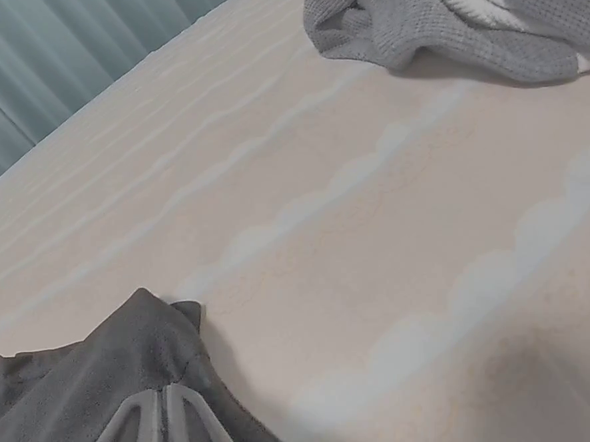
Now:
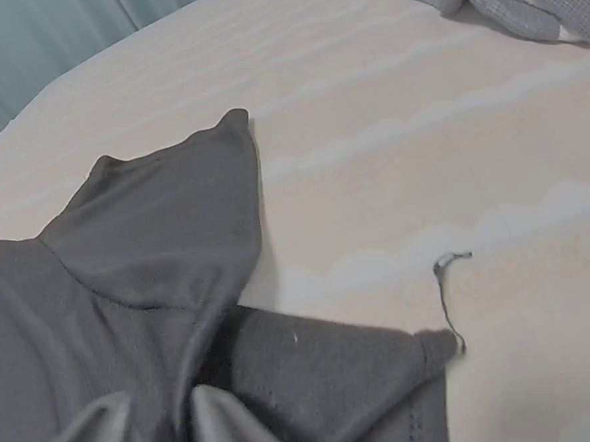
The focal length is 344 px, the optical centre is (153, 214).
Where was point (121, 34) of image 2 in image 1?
[18, 153]
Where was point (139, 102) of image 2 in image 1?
[30, 266]
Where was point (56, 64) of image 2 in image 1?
out of view
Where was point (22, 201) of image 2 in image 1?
out of view
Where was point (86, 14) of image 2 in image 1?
out of view
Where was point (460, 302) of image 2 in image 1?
moved
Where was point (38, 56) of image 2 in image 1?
out of view
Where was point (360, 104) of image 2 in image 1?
[348, 274]
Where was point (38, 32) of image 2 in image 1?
out of view
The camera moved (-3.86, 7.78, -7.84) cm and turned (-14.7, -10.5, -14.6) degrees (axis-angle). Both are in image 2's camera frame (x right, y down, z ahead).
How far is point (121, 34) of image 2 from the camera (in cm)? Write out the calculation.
Same point in image 1: (18, 153)
Lens distortion: too large to triangulate
Estimated depth ≈ 139.8 cm
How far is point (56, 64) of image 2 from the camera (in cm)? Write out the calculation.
Same point in image 1: out of view, so can't triangulate
Estimated depth ≈ 159.4 cm
